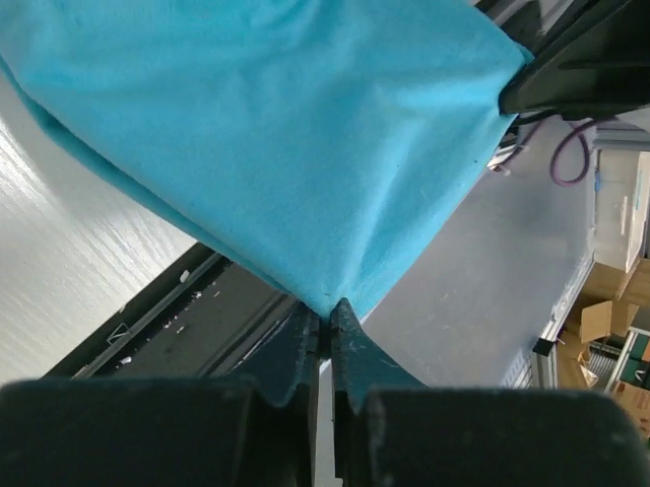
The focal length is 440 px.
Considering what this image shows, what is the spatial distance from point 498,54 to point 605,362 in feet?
13.341

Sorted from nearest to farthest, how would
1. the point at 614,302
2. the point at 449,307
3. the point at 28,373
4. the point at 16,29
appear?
the point at 16,29 → the point at 28,373 → the point at 449,307 → the point at 614,302

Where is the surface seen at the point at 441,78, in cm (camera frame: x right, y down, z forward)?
(5.9, -8.6, 22.7)

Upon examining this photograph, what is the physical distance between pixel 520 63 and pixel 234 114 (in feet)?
0.551

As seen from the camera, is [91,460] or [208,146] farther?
[208,146]

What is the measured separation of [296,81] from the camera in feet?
0.664

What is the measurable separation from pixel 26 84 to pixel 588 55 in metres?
0.264

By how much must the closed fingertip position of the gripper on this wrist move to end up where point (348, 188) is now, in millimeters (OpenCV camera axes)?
(13, -41, 31)

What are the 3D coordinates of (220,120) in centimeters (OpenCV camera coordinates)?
(-4.4, -5.1, 18.1)

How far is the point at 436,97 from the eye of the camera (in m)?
0.224

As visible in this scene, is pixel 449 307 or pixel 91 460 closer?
pixel 91 460

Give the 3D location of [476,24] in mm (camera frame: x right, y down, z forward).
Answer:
(84, -122, 244)

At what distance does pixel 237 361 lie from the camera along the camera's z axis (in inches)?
10.97

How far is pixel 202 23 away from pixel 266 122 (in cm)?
5.3

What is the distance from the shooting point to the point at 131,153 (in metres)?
0.160

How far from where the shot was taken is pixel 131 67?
173 millimetres

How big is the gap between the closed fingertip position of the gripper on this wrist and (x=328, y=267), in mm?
14

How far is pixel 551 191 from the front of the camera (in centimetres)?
61.4

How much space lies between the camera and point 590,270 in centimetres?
87.8

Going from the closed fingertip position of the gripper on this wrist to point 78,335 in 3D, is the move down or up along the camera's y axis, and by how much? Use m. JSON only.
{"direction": "down", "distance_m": 0.026}

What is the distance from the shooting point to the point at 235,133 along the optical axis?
18.1cm

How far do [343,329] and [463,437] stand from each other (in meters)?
0.078

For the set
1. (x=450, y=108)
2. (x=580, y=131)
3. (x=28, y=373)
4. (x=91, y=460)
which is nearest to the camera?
(x=91, y=460)

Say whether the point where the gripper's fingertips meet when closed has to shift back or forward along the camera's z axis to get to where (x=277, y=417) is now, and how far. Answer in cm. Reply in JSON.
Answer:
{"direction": "back", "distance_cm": 10.4}

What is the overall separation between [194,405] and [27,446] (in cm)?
1.2

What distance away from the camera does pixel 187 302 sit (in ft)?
0.806
